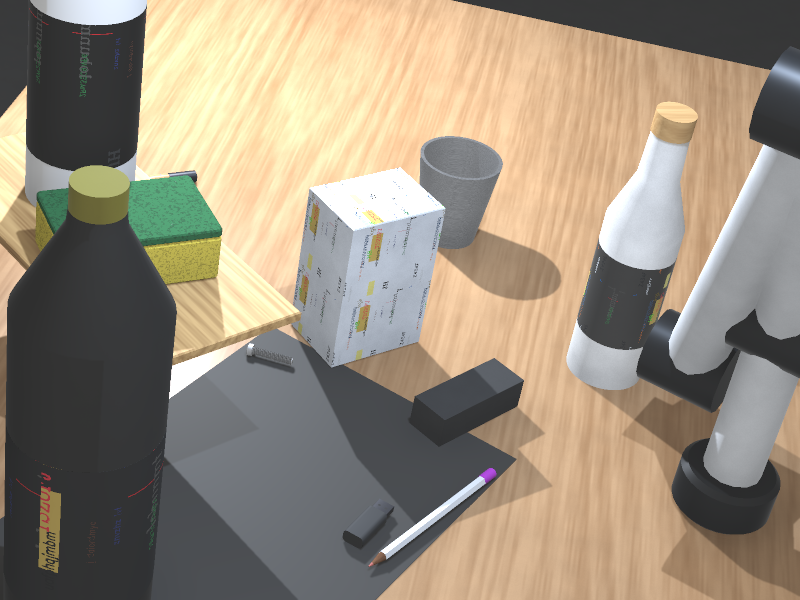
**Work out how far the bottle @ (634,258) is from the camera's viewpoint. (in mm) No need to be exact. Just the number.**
1168

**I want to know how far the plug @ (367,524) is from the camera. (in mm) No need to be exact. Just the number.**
1061

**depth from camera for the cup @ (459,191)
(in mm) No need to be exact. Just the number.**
1321

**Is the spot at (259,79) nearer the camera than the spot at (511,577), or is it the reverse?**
spot at (511,577)

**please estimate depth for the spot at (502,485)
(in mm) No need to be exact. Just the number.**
1129

